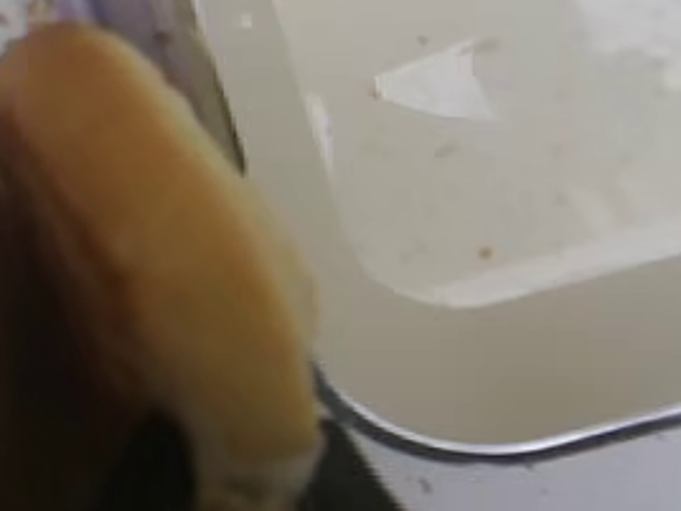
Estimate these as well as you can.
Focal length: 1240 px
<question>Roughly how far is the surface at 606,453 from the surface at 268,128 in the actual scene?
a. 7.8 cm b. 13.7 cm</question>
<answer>a. 7.8 cm</answer>
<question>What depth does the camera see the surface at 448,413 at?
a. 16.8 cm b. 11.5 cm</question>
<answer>a. 16.8 cm</answer>
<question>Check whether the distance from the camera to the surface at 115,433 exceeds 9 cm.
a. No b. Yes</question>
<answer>b. Yes</answer>
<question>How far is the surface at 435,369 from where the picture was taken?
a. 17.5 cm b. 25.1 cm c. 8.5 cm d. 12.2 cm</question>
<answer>a. 17.5 cm</answer>
